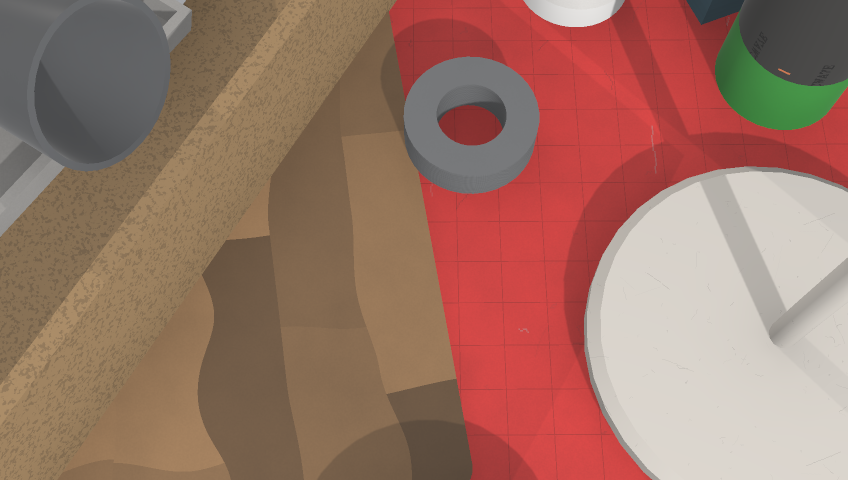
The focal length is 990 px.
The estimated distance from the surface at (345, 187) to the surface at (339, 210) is 0.5in.
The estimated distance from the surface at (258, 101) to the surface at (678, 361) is 8.0in.
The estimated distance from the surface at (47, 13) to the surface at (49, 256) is 5.3in.
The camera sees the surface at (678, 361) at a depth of 16.1in.
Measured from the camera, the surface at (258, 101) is 16.0in away.
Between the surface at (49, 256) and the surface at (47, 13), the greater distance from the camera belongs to the surface at (49, 256).
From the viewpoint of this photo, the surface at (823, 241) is 16.9in away.
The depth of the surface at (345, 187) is 18.0in.
